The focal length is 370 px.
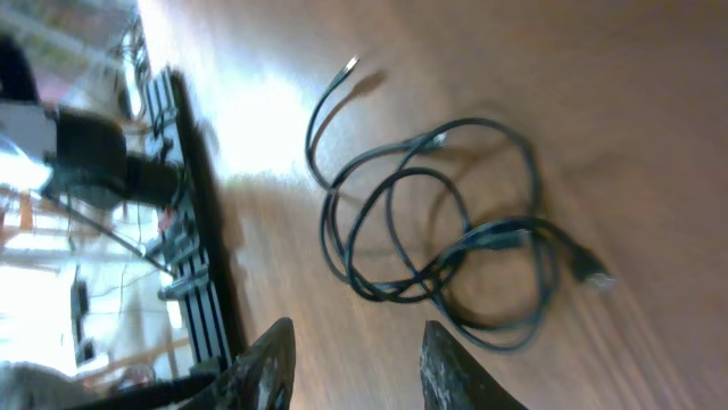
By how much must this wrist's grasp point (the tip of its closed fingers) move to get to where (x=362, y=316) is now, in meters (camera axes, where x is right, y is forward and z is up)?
(0.002, 0.252, -0.070)

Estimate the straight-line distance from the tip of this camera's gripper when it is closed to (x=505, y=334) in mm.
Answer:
231

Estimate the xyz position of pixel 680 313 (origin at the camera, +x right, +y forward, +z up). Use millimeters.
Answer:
(208, 238, -71)

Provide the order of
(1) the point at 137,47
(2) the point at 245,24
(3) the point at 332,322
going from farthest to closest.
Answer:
(1) the point at 137,47
(2) the point at 245,24
(3) the point at 332,322

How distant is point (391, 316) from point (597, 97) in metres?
0.245

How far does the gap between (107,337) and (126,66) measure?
5.174 feet

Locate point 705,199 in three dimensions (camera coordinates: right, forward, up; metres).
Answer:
(0.227, 0.241, 0.003)

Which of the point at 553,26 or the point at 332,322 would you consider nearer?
the point at 553,26

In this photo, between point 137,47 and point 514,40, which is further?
point 137,47

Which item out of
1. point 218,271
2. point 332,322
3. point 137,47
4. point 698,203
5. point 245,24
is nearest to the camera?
point 698,203

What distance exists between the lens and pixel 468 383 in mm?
62

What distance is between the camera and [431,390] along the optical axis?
0.277 feet

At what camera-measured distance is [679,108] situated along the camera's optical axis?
0.256 m

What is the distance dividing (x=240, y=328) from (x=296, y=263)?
10.6cm

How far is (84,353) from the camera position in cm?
197.0

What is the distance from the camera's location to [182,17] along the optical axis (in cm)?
58.5

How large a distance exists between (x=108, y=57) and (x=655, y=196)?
2.888m

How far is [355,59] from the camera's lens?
40.0cm

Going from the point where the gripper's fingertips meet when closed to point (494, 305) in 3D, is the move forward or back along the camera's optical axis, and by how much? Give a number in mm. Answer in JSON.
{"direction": "forward", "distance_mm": 198}

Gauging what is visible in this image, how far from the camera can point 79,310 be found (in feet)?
6.821

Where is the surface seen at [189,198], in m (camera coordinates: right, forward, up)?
(-0.212, 0.455, 0.007)

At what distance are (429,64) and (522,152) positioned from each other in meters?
0.126

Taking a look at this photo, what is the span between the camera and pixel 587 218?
272 millimetres

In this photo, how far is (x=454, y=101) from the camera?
0.338 meters

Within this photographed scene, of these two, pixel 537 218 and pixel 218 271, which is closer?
pixel 537 218

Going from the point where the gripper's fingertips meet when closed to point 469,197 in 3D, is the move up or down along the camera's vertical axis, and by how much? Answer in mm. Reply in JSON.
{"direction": "up", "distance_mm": 41}

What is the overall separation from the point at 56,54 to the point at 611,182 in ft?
9.501
